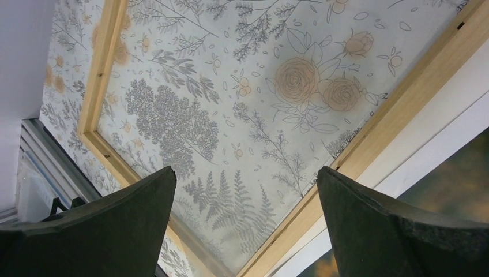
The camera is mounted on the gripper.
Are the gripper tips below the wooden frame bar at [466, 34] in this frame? Yes.
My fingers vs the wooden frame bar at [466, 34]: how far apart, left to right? Estimate: 132 mm right.
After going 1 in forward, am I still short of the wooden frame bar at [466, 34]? Yes.
